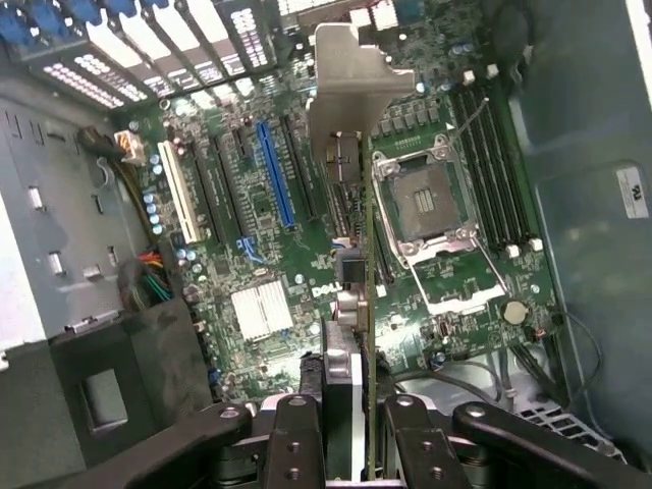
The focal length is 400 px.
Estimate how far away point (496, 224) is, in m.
0.341
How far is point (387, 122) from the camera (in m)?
0.334
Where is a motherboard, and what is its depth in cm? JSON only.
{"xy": [257, 221], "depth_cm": 34.4}
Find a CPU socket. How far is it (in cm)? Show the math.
Location: (420, 187)
Opposite edges: (411, 154), (437, 253)
Size in pixels = sqrt((437 - 411)**2 + (253 - 154)**2) = 102 px
True size ~ 8.7 cm
Distance = focal length * true size / size in pixels = 400 * 8.7 / 102 = 34.1 cm
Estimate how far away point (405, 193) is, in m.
0.341
